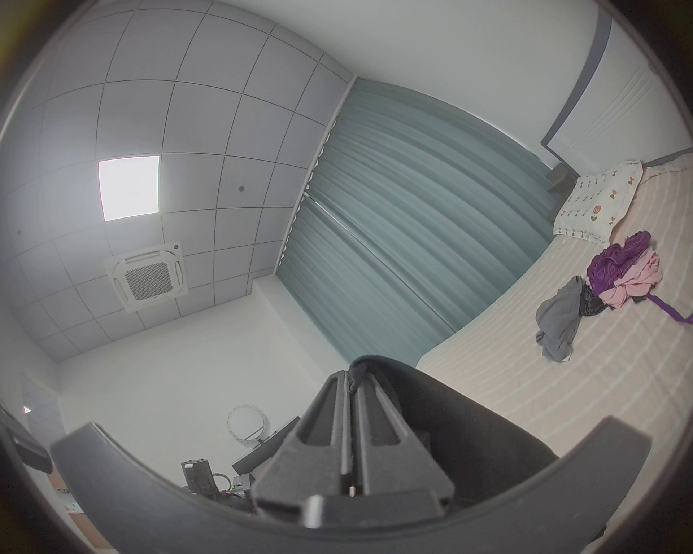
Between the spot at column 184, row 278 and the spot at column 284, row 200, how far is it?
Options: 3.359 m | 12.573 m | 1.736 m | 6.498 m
1.736 m
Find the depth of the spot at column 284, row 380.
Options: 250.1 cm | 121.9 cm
250.1 cm
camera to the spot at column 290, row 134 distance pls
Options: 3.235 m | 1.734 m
1.734 m
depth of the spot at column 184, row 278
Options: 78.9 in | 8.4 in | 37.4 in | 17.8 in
78.9 in
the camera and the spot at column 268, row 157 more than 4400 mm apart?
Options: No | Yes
No
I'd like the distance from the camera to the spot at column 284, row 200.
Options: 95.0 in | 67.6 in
95.0 in
